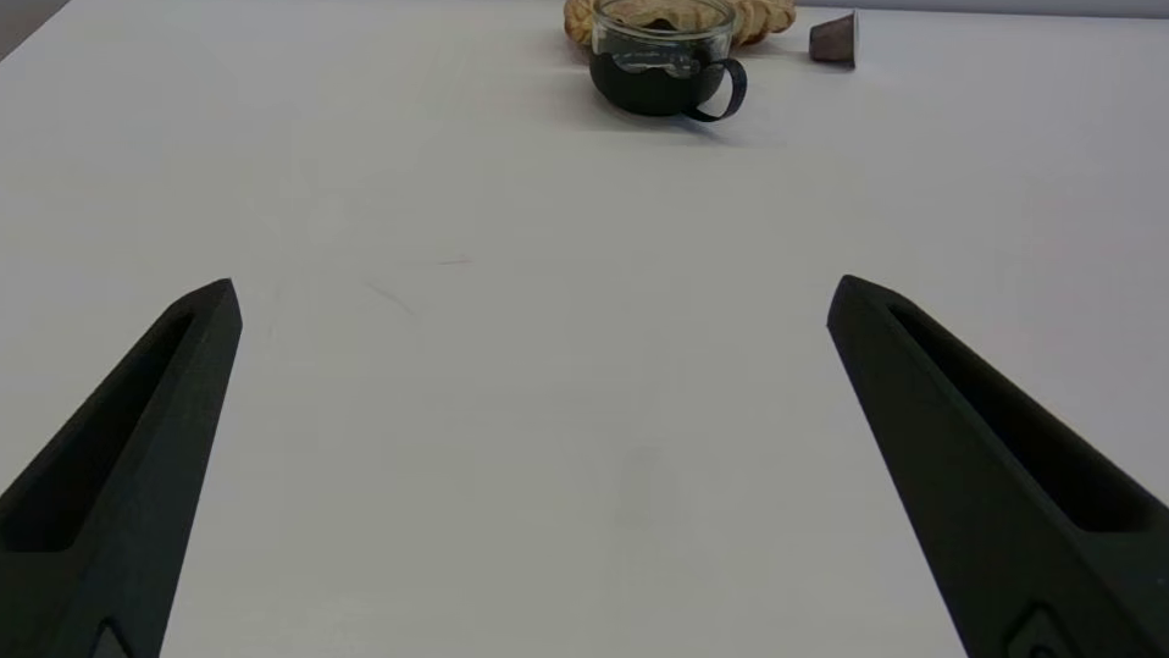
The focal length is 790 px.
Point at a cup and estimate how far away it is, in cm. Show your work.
Pixel: (661, 64)
Endpoints: (592, 47), (728, 55)
Span in the image = √((728 − 592)² + (55 − 47)²) = 136 px
Physical span ≈ 7.1 cm
Distance from the camera = focal length × physical span ÷ span in the image = 790 × 7.1 ÷ 136 = 41.2 cm
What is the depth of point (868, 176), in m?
0.399
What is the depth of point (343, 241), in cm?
34.3
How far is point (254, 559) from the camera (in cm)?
22.2
